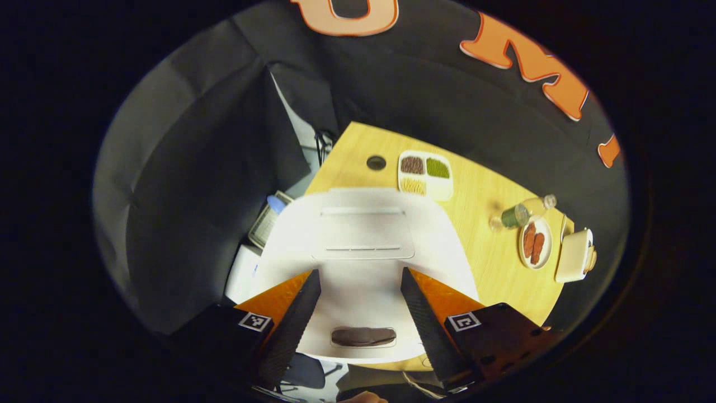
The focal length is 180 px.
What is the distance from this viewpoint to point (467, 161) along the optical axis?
50.7 cm

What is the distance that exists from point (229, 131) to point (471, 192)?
83.3 cm

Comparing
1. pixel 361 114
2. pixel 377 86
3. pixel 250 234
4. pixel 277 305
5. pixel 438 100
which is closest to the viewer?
pixel 277 305

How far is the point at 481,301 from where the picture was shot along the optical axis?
334mm

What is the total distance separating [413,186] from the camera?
0.475 m

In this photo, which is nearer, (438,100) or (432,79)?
(432,79)

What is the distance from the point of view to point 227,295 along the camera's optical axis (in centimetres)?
75.9

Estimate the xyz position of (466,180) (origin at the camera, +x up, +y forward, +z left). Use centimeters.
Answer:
(8.1, 47.9, -33.7)

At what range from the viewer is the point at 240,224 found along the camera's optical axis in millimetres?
788

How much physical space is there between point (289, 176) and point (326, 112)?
1.768 ft

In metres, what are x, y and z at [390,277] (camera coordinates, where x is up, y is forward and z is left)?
(-0.090, 0.174, -0.034)

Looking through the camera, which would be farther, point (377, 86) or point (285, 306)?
point (377, 86)

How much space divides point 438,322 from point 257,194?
94.6cm

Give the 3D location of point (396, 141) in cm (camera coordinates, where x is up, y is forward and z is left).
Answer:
(23.5, 55.5, -12.7)

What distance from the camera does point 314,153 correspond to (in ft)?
3.715

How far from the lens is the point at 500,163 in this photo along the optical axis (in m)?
0.434

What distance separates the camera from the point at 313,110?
715mm

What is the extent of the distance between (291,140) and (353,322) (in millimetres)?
999

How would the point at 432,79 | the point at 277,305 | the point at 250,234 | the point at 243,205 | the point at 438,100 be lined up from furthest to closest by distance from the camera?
the point at 250,234, the point at 243,205, the point at 438,100, the point at 432,79, the point at 277,305

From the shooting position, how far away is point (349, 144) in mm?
557

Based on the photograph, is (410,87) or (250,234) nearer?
(410,87)

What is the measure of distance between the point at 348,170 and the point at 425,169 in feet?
0.750

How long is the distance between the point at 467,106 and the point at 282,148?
2.831ft
